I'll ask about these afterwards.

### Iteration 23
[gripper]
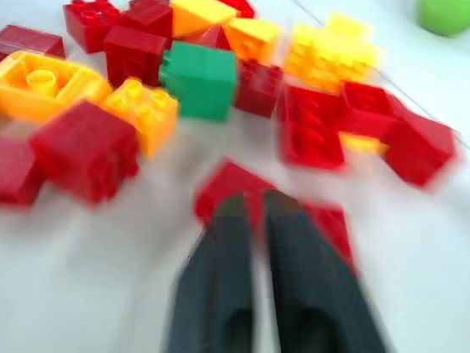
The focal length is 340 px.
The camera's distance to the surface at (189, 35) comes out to 22.8cm.

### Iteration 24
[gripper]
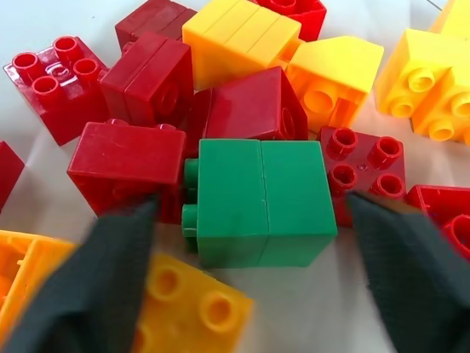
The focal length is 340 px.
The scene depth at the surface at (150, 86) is 10.7cm.
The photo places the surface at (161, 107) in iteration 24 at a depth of 11.3cm.
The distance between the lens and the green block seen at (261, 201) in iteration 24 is 9.0cm.
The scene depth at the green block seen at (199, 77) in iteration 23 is 17.6cm.
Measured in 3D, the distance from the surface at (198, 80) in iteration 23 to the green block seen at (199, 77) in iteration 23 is 0.2cm.
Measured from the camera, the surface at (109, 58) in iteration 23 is 18.6cm away.
